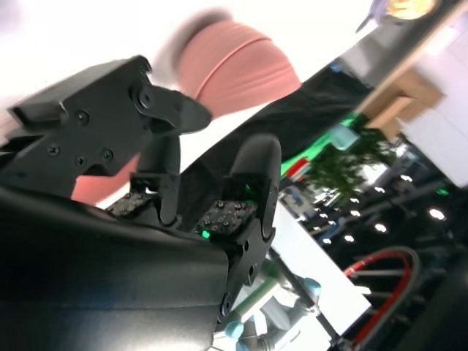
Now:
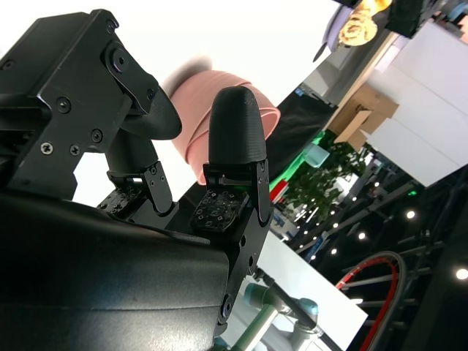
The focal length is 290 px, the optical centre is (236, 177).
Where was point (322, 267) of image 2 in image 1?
[334, 251]
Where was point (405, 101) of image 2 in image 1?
[454, 92]
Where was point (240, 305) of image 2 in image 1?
hidden
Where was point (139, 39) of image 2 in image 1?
out of view
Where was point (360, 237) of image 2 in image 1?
[378, 228]
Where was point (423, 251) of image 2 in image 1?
[442, 253]
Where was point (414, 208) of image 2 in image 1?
[440, 208]
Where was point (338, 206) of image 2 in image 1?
[361, 194]
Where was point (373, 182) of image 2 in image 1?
[402, 175]
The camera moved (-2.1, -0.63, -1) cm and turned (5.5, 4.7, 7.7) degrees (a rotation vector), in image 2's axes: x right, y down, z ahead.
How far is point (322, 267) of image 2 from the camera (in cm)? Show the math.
Match in image 1: (334, 251)
Lens distortion: small
With the camera's turn undone = (334, 251) rotated by (-5.5, -4.7, -7.7) degrees = (321, 267)
Shift in x = 321 - 322 = -1 px, too small to triangulate
Estimated depth ≈ 548.8 cm
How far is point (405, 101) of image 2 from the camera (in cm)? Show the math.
Match in image 1: (454, 92)
Lens distortion: small
With the camera's turn undone = (454, 92) rotated by (-5.5, -4.7, -7.7) degrees = (404, 101)
Shift in x = 404 - 405 = -1 px, too small to triangulate
Estimated depth ≈ 209.4 cm
